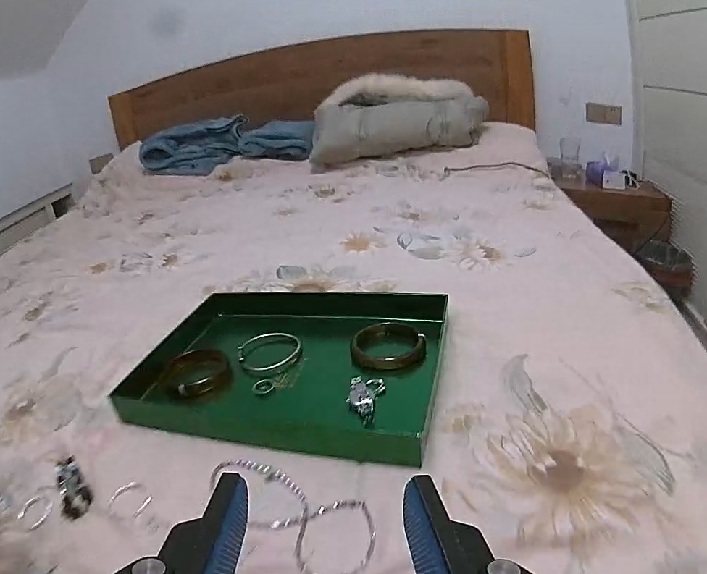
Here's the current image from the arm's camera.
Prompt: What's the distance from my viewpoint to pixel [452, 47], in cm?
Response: 155.6 cm.

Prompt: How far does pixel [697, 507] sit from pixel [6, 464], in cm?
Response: 62.1 cm.

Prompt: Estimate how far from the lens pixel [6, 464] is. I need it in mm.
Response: 330 mm.

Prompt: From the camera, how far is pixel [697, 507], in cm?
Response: 22.1 cm.

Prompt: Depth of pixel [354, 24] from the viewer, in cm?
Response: 160.7 cm.

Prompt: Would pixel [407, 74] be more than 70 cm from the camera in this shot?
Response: Yep.

